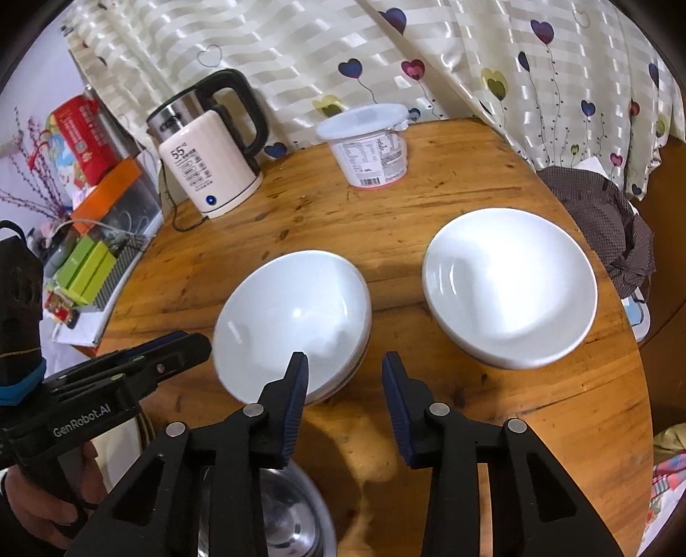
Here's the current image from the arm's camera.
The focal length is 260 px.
How far does the point at (567, 327) lie from the point of view of this shot? Use mm.
Answer:
107
So how far away from us is the point at (165, 321) in this picture? Use mm.
Answer:
305
Would you say the point at (263, 462) sits under 29 millimetres away from the camera? Return a boolean.
Answer:
false
Find the depth of the point at (272, 503). Use mm.
Answer:
139
What distance separates the point at (473, 274) from the camera? Use mm.
Answer:
161
What is the distance between the point at (263, 462) and the point at (165, 321), measured point to point? Use mm.
Answer:
327
Which of these is closer to the viewer: the point at (241, 327) or the point at (376, 81)?
Answer:
point at (241, 327)
